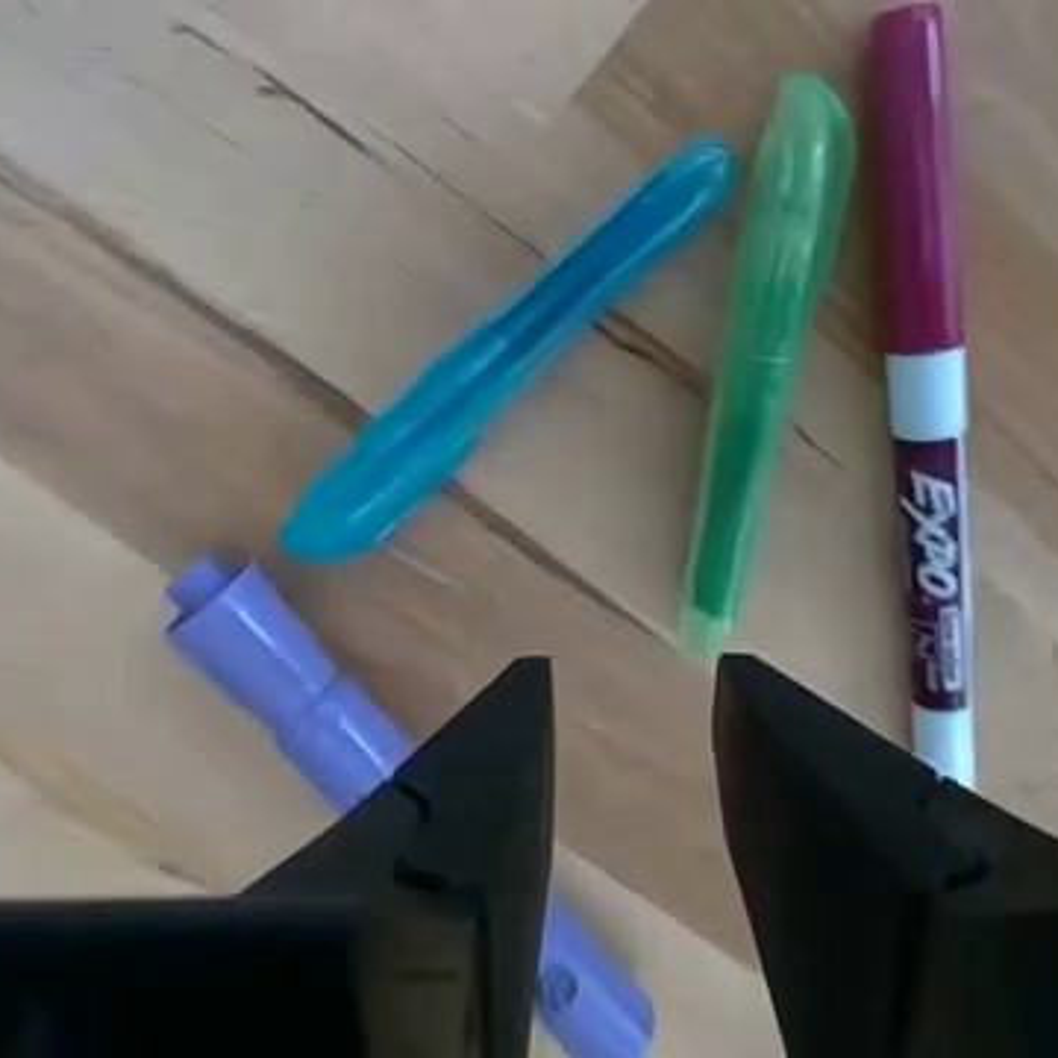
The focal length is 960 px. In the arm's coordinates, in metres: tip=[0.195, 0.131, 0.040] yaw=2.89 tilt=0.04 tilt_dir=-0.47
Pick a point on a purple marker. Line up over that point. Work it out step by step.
Purple marker: at (292, 683)
Where the gripper would land: (623, 527)
Offset right in the picture ≈ -0.053 m
Offset up in the picture ≈ -0.022 m
Picture right, in the arm's axes = (cos(yaw), sin(yaw)) = (cos(2.89), sin(2.89)) = (-0.969, 0.249)
Picture up, in the arm's axes = (-sin(yaw), cos(yaw)) = (-0.249, -0.969)
Move = offset right · picture right + offset up · picture up = -0.053 · (-0.969, 0.249) + (-0.022) · (-0.249, -0.969) = (0.057, 0.008) m
New position = tip + move = (0.195, 0.131) + (0.057, 0.008) = (0.252, 0.139) m
Distance to move = √(0.057² + 0.008²) = 0.058 m
Lined up before moving (within 0.02 m)? 0.058 ≥ 0.02, so no
